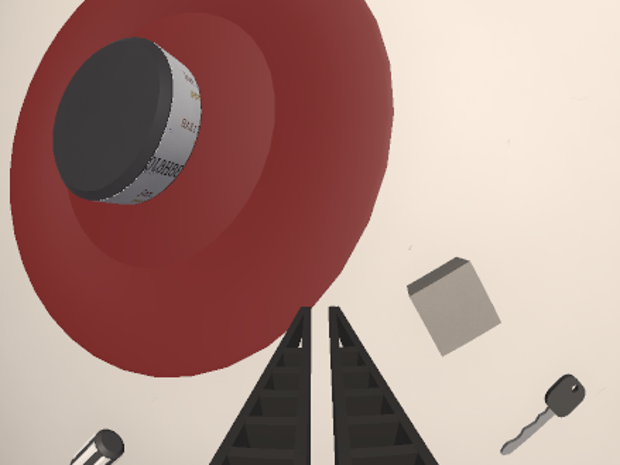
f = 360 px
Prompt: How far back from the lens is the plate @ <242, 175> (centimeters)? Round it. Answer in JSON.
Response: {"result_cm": 17}

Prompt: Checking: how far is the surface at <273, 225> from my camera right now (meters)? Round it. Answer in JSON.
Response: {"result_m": 0.16}

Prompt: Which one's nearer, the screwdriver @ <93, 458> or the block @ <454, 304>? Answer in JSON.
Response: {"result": "block"}

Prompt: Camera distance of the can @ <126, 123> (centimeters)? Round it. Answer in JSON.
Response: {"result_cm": 14}

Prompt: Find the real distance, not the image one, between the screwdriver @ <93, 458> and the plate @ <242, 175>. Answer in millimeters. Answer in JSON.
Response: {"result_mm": 204}

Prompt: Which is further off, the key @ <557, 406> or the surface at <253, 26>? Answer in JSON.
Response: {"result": "surface at <253, 26>"}

